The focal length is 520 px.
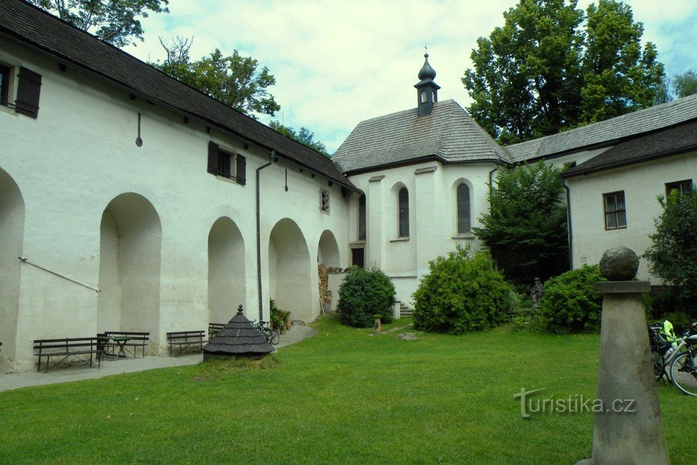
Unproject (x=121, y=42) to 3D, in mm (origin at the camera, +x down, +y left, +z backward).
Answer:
(-9784, 11654, -26812)

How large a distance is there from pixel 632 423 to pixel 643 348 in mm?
579

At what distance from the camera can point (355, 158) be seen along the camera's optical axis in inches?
1139

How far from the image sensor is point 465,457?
5051 mm

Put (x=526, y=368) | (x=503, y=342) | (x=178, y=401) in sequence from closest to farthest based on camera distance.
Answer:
1. (x=178, y=401)
2. (x=526, y=368)
3. (x=503, y=342)

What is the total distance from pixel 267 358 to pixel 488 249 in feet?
47.7

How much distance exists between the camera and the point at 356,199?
27469mm

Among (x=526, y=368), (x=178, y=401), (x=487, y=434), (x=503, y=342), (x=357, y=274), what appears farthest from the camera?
(x=357, y=274)

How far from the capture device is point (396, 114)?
1196 inches

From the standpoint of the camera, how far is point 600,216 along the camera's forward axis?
1942 cm

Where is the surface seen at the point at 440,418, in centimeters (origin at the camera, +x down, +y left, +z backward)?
(228, -113, -640)

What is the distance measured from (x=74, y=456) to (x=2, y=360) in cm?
718

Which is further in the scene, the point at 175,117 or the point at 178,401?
the point at 175,117

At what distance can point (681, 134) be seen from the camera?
19.0m

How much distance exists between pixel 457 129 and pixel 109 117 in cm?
1762

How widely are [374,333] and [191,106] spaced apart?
10.0 metres

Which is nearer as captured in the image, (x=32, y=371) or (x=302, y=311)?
(x=32, y=371)

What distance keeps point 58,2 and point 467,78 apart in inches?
977

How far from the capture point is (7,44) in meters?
11.3

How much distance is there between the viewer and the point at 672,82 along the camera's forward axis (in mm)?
35375

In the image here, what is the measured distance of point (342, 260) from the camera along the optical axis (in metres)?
26.3

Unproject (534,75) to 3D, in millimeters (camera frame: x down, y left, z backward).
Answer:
(-9738, -11535, -32406)

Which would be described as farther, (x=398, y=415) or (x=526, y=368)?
(x=526, y=368)
